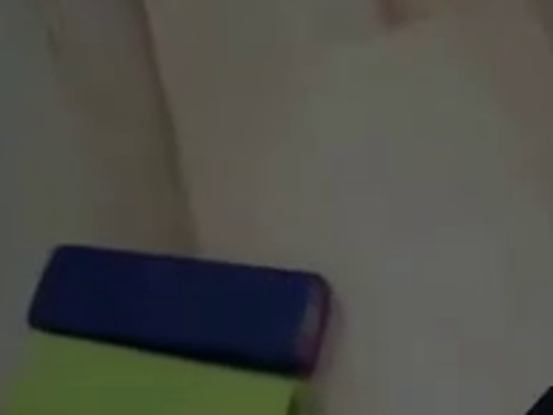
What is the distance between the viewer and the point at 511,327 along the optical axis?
228 mm

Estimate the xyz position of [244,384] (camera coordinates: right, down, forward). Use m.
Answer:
(-0.007, 0.043, 0.231)

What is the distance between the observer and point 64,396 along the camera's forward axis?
24.7 centimetres

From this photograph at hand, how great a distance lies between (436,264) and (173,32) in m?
0.122

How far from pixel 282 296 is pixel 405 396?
40 millimetres

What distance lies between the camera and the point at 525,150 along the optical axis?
0.250m

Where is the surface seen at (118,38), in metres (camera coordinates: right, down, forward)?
(-0.047, -0.053, 0.319)

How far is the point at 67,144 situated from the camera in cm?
30.5

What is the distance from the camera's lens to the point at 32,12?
337mm

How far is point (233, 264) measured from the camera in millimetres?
248

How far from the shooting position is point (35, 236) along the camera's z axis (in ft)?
0.957

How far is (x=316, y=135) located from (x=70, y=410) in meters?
0.099

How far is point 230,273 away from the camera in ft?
0.811

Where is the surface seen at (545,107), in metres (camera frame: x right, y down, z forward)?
(0.075, -0.029, 0.255)

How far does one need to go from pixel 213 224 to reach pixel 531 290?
9.3 centimetres

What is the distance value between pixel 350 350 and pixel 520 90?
0.089 m

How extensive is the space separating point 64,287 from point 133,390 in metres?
0.037

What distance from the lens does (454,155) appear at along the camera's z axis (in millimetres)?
257
